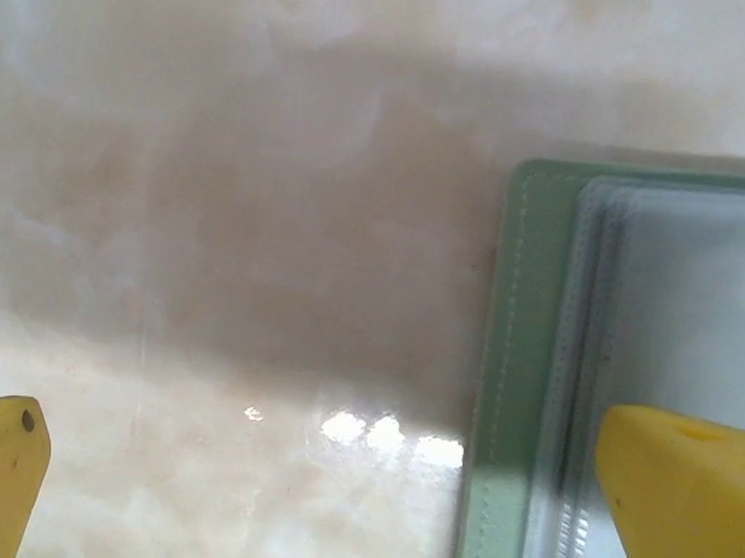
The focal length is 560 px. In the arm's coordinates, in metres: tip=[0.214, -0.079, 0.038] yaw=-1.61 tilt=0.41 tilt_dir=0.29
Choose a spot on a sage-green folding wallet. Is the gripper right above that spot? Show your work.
Sage-green folding wallet: at (578, 239)
Spot straight below the gripper: (341, 369)
Error right in the image ≈ 0.046 m
Error up in the image ≈ 0.031 m
Image right, in the arm's axes = (cos(yaw), sin(yaw)) = (cos(-1.61), sin(-1.61)) = (-0.039, -0.999)
Image up, in the arm's axes = (-sin(yaw), cos(yaw)) = (0.999, -0.039)
Move = error right · image right + error up · image up = 0.046 · (-0.039, -0.999) + 0.031 · (0.999, -0.039) = (0.029, -0.047) m
Target = tip + move = (0.214, -0.079) + (0.029, -0.047) = (0.243, -0.126) m
Length of the move = √(0.029² + (-0.047)²) = 0.055 m
Lined up (within 0.02 m)? 0.055 ≥ 0.02, so no
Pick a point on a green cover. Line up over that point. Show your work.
Green cover: at (544, 187)
Spot straight below the gripper: (341, 369)
Error right in the image ≈ 0.042 m
Error up in the image ≈ 0.041 m
Image right, in the arm's axes = (cos(yaw), sin(yaw)) = (cos(-1.61), sin(-1.61)) = (-0.039, -0.999)
Image up, in the arm's axes = (-sin(yaw), cos(yaw)) = (0.999, -0.039)
Move = error right · image right + error up · image up = 0.042 · (-0.039, -0.999) + 0.041 · (0.999, -0.039) = (0.039, -0.044) m
Target = tip + move = (0.214, -0.079) + (0.039, -0.044) = (0.253, -0.123) m
Length of the move = √(0.039² + (-0.044)²) = 0.059 m
Lined up already (within 0.02 m)? 0.059 ≥ 0.02, so no
